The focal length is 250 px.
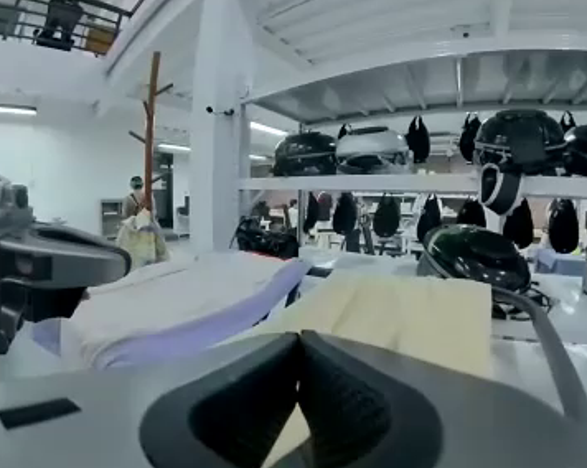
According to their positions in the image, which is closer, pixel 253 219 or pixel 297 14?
pixel 253 219

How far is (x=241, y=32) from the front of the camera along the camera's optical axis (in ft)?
3.643

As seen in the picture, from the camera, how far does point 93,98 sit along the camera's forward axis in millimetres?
2790

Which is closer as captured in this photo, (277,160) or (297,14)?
(277,160)

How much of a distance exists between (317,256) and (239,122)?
846mm

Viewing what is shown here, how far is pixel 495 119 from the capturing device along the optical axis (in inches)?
25.65

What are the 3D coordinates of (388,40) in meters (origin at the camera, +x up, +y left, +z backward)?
(1.816, -0.888, -1.851)

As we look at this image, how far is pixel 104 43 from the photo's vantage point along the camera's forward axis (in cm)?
230.9

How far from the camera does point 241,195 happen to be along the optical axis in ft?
3.966

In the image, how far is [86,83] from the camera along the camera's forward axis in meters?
2.333

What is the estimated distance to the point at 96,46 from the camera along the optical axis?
2269mm

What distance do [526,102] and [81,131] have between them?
522.5cm

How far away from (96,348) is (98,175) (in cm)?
454.5

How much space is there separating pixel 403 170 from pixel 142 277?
960 mm

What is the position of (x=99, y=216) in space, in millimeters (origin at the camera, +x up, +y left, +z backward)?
(228, 3217, -3573)

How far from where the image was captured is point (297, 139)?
1.048m

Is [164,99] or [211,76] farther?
[164,99]

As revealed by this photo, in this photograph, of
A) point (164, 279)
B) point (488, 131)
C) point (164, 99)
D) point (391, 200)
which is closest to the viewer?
point (164, 279)

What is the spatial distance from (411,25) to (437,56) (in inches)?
65.95

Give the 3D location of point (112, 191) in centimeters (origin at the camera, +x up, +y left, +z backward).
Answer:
(65.9, 308.2, -370.8)

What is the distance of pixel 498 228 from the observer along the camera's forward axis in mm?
1022

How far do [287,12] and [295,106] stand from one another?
117.5 cm

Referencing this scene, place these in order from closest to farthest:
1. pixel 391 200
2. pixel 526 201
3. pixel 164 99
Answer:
pixel 526 201
pixel 391 200
pixel 164 99
